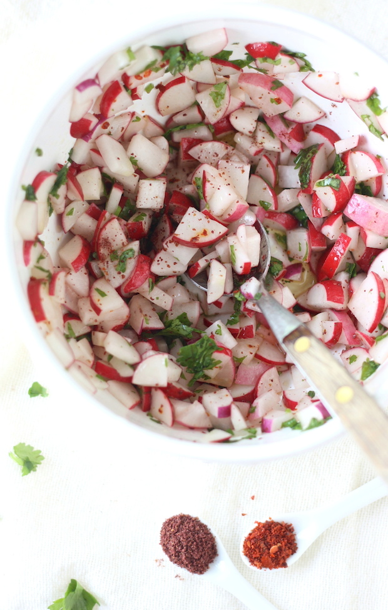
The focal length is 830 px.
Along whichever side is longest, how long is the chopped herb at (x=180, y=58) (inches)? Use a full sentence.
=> Lengthwise, the chopped herb at (x=180, y=58) comes in at around 1.0 in.
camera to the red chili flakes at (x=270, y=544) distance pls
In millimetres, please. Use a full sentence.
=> From the lens, the red chili flakes at (x=270, y=544) is about 470 mm away.
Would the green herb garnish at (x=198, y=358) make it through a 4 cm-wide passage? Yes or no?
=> yes
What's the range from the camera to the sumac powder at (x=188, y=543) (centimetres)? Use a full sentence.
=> The distance between the lens and the sumac powder at (x=188, y=543) is 46.3 cm.
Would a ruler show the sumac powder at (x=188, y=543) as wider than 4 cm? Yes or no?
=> no
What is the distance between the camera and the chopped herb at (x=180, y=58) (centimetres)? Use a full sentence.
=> The chopped herb at (x=180, y=58) is at a depth of 39.3 cm.
